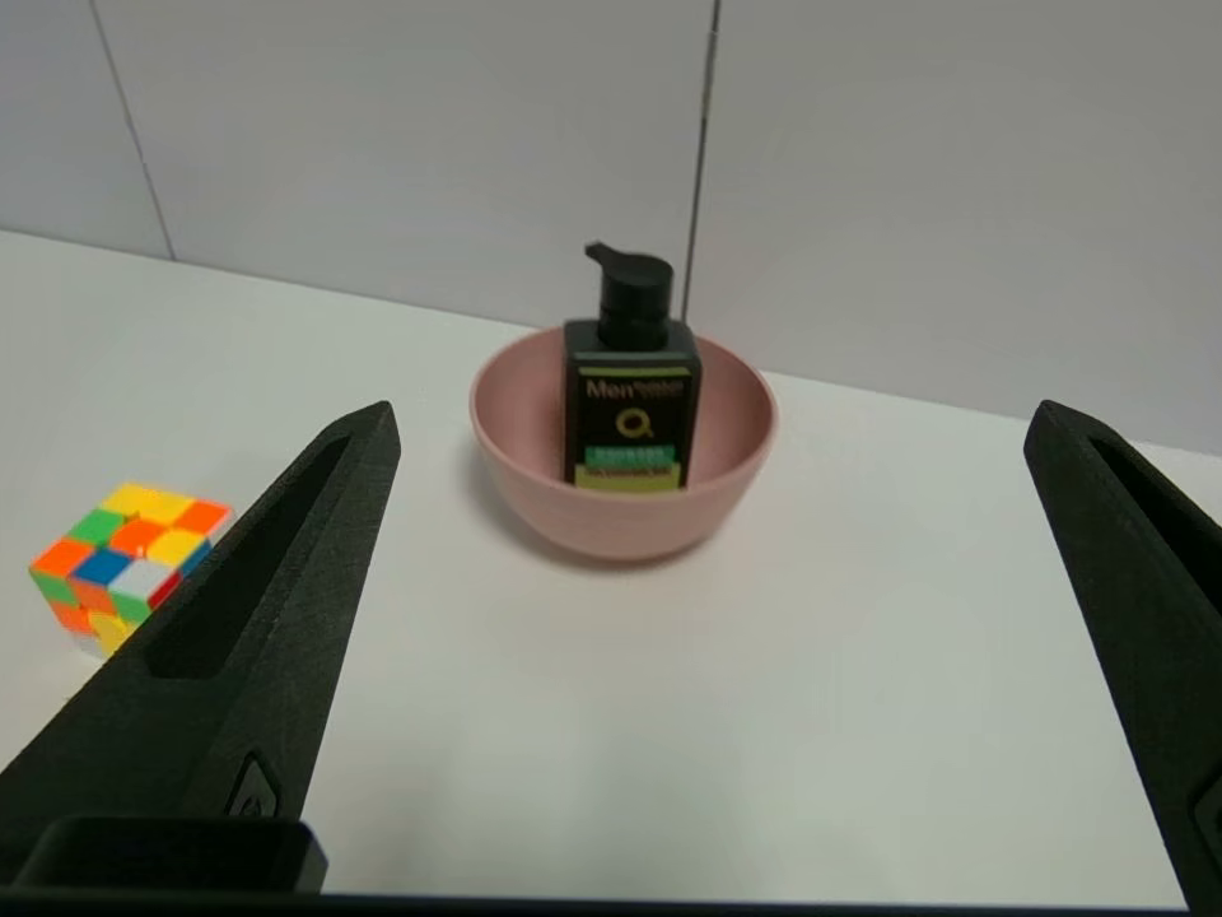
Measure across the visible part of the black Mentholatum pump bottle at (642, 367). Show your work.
Physical size ≈ 6.1 cm
Opposite edges: (565, 367), (700, 367)
Size in the image = 700 - 565 = 135 px
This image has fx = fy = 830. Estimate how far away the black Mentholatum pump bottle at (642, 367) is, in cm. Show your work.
Depth = focal length × physical size / size in the image = 830 × 6.1 / 135 = 37.5 cm
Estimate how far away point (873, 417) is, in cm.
53.8
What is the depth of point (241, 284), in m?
0.63
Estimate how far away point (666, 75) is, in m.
0.46
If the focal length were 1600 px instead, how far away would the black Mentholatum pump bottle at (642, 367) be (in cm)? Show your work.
Depth = focal length × physical size / size in the image = 1600 × 6.1 / 135 = 72.3 cm
